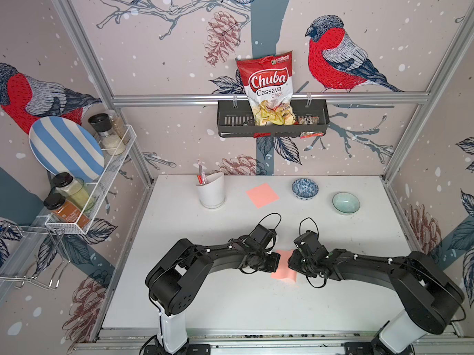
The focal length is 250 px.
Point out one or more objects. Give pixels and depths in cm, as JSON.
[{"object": "black lid spice jar", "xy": [113, 144], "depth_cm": 84.9}, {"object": "blue striped plate", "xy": [77, 153], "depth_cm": 75.2}, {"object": "green spice jar", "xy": [74, 190], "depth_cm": 65.6}, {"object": "white wire shelf rack", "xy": [77, 214], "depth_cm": 64.5}, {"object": "orange spice jar", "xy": [69, 212], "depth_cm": 63.4}]
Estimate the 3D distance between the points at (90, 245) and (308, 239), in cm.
73.9
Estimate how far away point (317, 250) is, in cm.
73.2
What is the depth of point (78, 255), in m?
0.808
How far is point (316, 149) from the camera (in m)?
1.183
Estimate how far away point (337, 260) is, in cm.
65.7
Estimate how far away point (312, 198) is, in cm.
111.0
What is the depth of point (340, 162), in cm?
124.3
